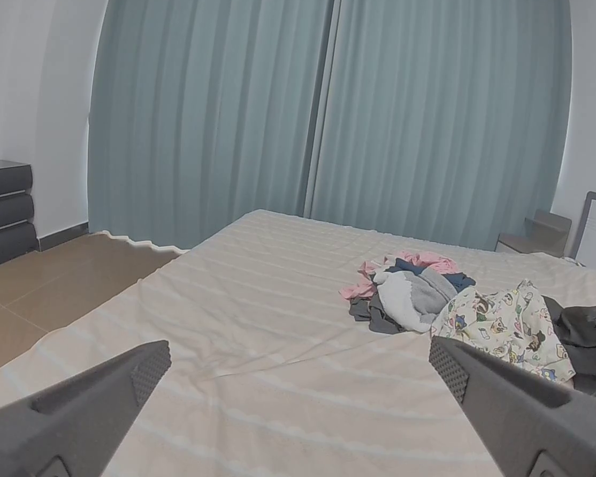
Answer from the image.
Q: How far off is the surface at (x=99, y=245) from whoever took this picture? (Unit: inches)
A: ~68 in.
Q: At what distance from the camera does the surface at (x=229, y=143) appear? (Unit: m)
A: ~1.59 m.
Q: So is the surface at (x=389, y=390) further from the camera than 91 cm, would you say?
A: No.
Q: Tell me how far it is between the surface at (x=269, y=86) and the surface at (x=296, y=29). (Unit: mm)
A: ~376 mm.
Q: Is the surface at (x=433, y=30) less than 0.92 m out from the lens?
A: No.
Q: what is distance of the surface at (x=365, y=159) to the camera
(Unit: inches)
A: ~61 in.
